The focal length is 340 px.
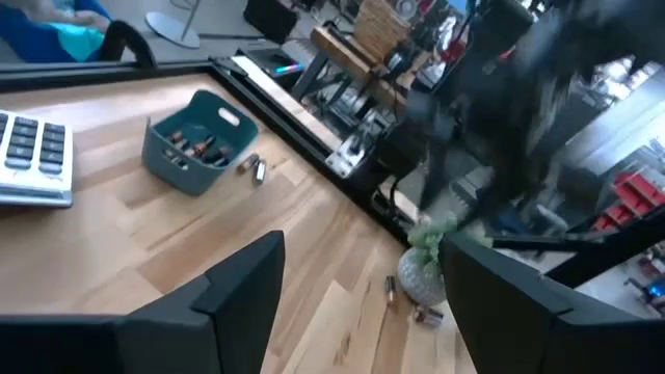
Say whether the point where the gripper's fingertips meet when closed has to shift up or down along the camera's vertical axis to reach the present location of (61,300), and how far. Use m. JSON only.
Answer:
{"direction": "down", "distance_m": 0.069}

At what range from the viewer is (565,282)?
578mm

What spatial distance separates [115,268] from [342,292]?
0.885 feet

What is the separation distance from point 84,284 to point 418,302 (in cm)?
43.6

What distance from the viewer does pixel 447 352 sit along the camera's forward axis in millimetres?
502

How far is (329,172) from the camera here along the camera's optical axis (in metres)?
0.639

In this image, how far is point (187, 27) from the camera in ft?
8.953

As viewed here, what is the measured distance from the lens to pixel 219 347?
60 millimetres

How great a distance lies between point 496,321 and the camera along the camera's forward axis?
0.242ft

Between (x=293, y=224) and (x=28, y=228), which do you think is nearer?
(x=28, y=228)

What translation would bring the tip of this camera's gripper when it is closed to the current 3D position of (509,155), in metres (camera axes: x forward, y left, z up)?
(0.174, -0.138, 0.048)

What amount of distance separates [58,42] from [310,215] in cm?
177.1

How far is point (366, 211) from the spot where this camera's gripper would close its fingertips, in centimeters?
53.4

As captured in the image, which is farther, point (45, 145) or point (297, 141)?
point (297, 141)

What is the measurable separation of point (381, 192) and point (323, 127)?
0.221m

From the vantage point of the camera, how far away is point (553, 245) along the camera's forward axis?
554mm

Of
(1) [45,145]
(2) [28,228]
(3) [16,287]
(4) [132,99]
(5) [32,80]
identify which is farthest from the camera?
(4) [132,99]

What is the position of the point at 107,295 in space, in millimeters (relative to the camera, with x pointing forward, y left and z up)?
(286, 195, -91)

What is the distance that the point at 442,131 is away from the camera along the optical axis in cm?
30.7

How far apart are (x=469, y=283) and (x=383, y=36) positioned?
200.0 cm

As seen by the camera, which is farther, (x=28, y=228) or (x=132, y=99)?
(x=132, y=99)

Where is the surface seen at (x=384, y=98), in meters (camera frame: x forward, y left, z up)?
(1.584, -0.237, 0.432)

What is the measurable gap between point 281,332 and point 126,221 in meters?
0.198

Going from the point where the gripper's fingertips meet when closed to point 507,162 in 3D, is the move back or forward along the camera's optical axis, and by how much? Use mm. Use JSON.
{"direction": "forward", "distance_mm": 176}

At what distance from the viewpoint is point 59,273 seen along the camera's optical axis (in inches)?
10.85

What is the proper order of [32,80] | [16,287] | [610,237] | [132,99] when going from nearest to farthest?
[16,287]
[32,80]
[132,99]
[610,237]

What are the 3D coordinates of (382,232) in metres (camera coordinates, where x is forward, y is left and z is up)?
(0.630, -0.090, -0.079)
